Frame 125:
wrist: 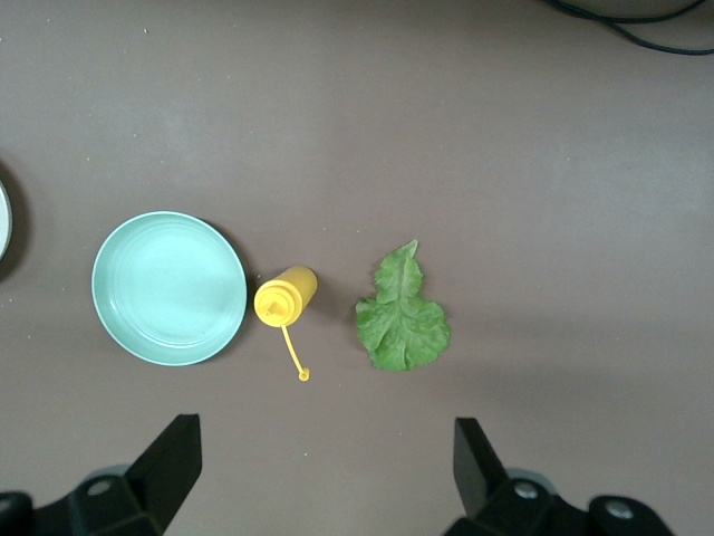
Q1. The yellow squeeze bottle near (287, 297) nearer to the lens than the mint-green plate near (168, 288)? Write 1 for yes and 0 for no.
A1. 1

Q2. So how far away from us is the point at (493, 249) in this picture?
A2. 55.2 cm

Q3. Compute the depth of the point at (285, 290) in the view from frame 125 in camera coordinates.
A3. 41.6 cm

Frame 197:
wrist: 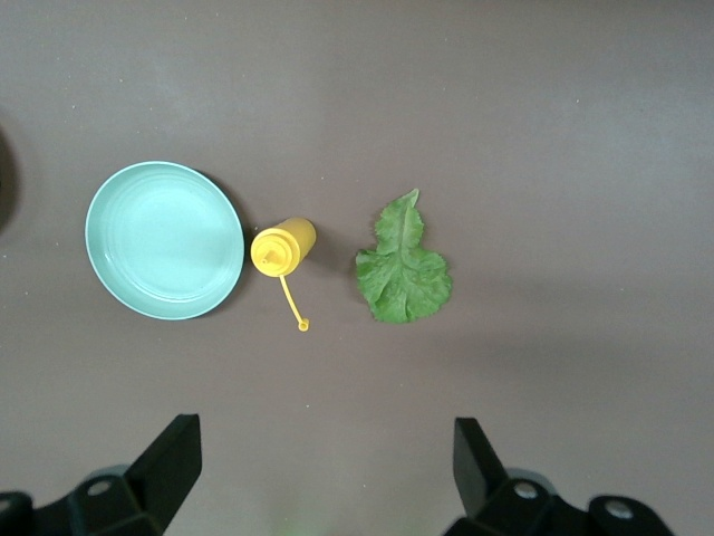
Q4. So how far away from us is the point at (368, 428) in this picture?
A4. 61.0 cm

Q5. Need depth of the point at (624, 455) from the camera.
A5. 61.0 cm

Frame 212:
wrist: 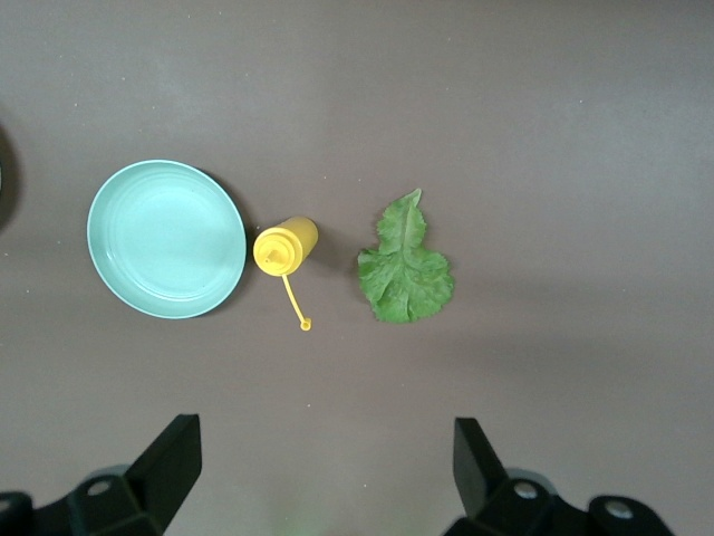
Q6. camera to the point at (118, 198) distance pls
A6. 53.0 cm

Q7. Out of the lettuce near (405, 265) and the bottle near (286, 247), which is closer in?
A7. the bottle

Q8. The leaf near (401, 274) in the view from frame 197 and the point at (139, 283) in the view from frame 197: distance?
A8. 34.0 cm

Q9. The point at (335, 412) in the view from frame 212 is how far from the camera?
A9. 60.5 cm

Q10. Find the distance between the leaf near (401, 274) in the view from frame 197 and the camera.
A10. 54.8 cm

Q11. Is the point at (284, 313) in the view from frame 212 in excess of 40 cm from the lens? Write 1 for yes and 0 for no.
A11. 1

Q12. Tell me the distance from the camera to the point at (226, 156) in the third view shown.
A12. 53.0 cm

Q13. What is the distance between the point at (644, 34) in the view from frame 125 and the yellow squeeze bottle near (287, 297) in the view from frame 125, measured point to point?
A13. 52.4 cm

